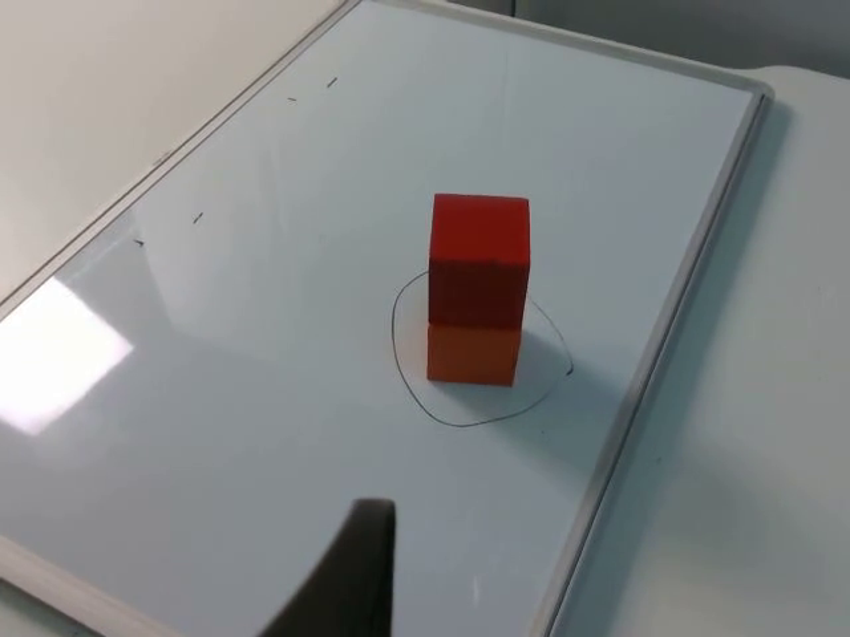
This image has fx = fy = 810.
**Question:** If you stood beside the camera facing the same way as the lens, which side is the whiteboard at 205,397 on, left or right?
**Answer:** left

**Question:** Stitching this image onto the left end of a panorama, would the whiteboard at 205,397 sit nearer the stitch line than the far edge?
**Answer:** no

